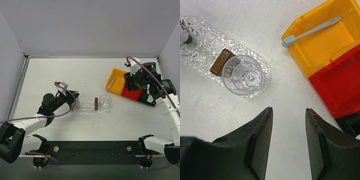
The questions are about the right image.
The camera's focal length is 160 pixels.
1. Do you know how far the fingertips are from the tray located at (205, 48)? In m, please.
About 0.36 meters.
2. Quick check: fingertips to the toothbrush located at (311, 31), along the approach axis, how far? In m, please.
About 0.28 meters.
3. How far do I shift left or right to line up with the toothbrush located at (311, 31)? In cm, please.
Right 5 centimeters.
